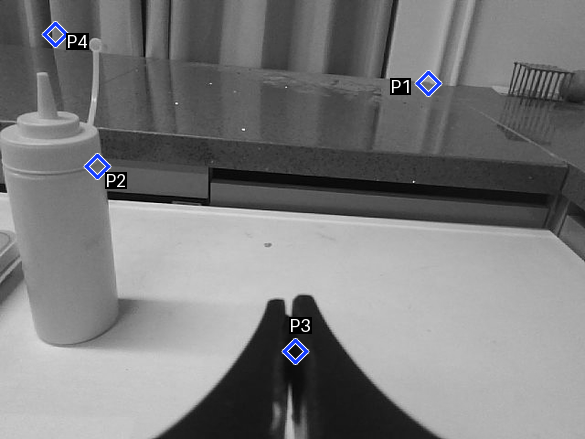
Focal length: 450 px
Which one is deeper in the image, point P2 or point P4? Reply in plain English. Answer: Point P4 is the farther one.
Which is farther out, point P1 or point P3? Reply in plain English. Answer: It's point P1.
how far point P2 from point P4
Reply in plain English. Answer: My estimate is 0.959 m.
